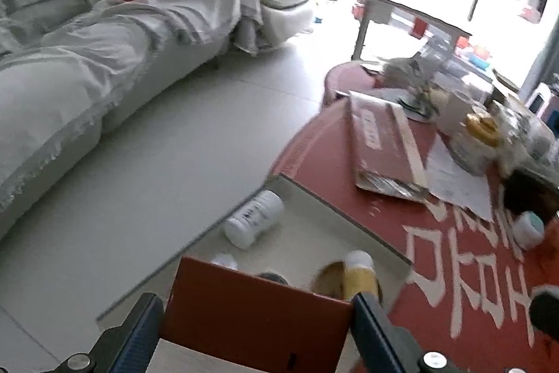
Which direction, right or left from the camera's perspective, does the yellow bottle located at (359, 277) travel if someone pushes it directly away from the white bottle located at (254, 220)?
right
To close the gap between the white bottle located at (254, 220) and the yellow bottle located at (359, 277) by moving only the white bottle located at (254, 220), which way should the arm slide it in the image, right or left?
right
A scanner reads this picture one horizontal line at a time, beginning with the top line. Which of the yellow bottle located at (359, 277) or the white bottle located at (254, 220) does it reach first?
the white bottle
